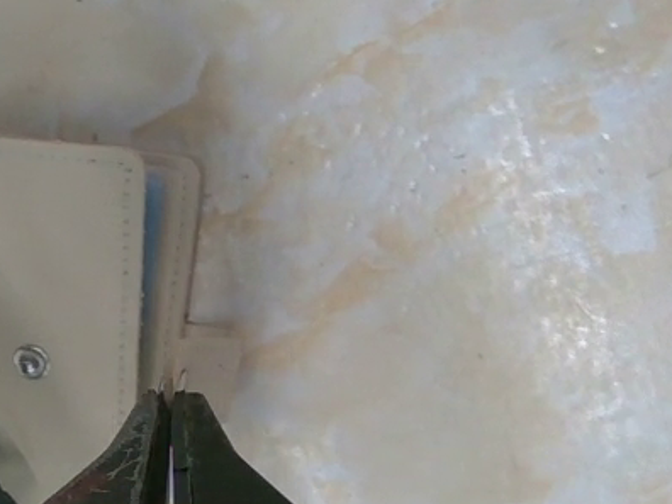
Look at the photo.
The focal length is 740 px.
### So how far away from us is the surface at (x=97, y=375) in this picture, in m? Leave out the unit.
0.163

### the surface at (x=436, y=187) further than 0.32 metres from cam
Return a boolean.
false

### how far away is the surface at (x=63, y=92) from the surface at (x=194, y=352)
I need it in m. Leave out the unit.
0.072

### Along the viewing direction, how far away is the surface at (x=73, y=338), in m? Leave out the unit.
0.160

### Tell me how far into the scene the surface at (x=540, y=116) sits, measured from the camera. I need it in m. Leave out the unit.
0.174

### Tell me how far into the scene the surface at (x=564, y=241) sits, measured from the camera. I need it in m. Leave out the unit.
0.178

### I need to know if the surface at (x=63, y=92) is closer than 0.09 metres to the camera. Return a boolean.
false

